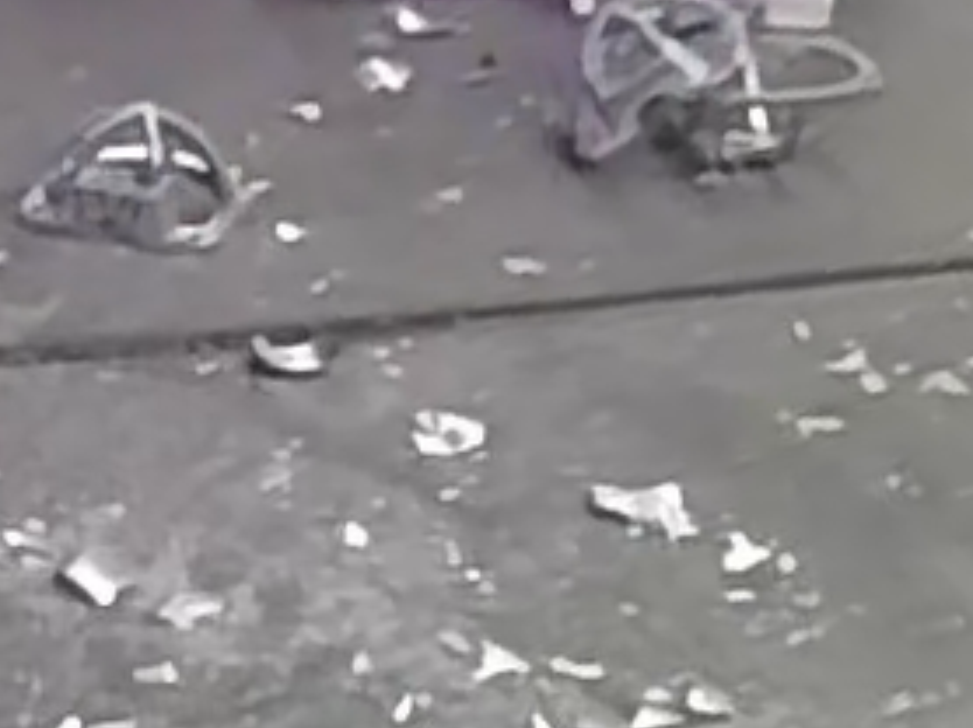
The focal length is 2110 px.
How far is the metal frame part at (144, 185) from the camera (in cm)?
86.2
